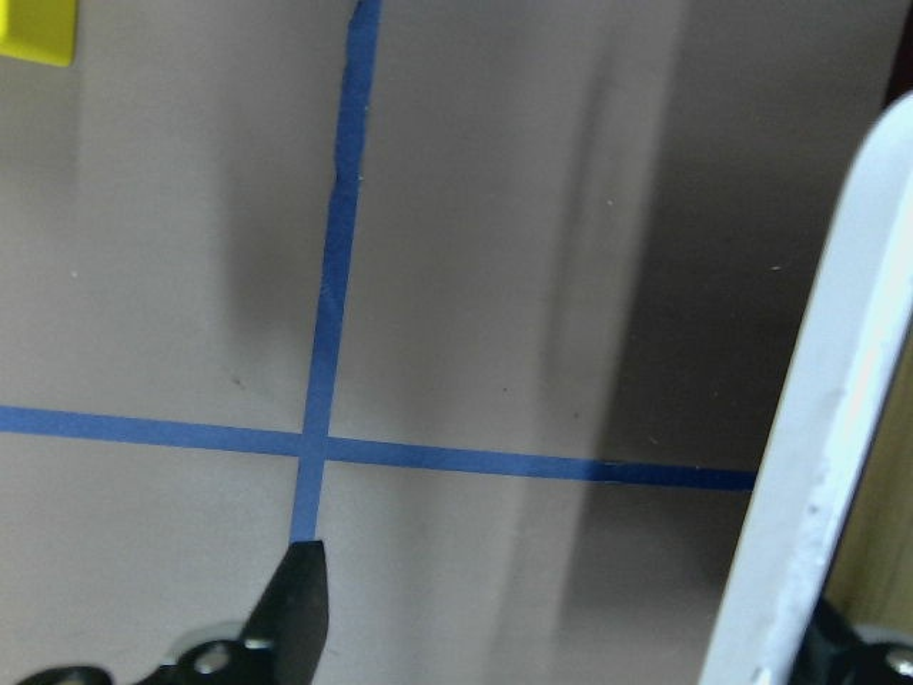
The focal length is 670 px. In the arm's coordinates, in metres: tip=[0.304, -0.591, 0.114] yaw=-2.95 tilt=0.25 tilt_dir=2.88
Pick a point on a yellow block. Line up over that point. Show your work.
Yellow block: pixel (36, 27)
Spot straight below the gripper: (436, 349)
Offset right in the picture: about -0.114 m
Offset up in the picture: about 0.115 m
Picture right, in the arm's axes = (cos(yaw), sin(yaw)) = (cos(-2.95), sin(-2.95)) = (-0.982, -0.190)
Picture up, in the arm's axes = (-sin(yaw), cos(yaw)) = (0.190, -0.982)
Move = offset right * picture right + offset up * picture up = -0.114 * (-0.982, -0.190) + 0.115 * (0.190, -0.982) = (0.134, -0.091) m
New position = tip + move = (0.304, -0.591) + (0.134, -0.091) = (0.438, -0.682) m
Distance to move = sqrt(0.134^2 + (-0.091)^2) = 0.162 m
Lined up before moving (within 0.02 m)? 0.162 >= 0.02, so no
